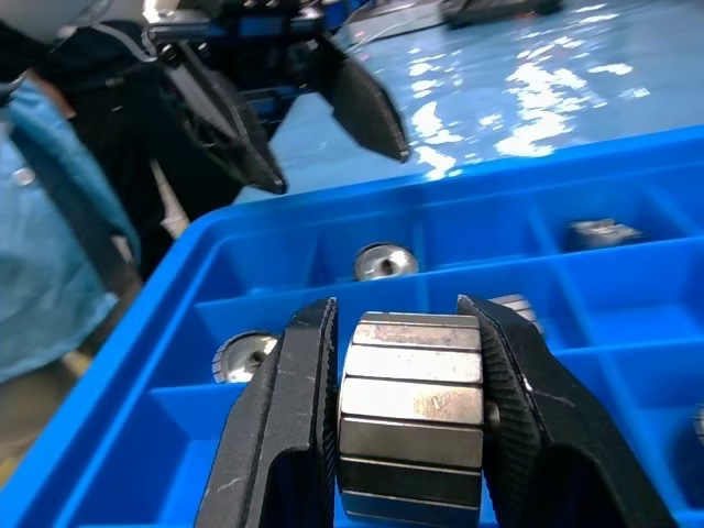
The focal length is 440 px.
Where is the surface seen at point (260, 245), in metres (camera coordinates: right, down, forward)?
(-0.044, -0.010, 0.228)

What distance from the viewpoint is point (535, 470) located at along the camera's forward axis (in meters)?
0.06

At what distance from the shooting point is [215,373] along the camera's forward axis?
167 mm

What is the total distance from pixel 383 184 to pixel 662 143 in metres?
0.12

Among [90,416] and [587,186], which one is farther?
[587,186]

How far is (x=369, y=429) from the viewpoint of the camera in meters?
0.07

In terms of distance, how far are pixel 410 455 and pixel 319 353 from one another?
2.3 cm

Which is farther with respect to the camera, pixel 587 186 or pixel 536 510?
pixel 587 186

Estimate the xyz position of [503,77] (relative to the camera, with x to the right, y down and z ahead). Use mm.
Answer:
(178, -208, 474)

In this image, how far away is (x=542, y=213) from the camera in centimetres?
20.0

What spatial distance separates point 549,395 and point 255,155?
0.349 feet

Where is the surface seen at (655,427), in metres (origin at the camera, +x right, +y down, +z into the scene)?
(0.102, 0.053, 0.139)

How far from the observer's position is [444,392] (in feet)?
0.24

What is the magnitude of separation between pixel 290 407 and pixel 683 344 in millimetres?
128

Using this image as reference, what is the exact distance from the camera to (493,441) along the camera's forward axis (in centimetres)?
7.3

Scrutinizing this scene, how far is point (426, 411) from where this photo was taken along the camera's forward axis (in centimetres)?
7.2

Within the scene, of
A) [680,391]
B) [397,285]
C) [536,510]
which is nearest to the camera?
[536,510]

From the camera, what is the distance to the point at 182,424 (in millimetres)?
165

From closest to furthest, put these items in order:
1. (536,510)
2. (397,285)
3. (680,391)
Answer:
(536,510) → (680,391) → (397,285)

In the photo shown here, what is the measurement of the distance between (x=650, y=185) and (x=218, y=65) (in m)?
0.19

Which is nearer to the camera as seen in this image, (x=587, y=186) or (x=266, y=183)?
(x=266, y=183)

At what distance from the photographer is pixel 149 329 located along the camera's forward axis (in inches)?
6.81

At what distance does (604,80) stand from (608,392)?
0.38m
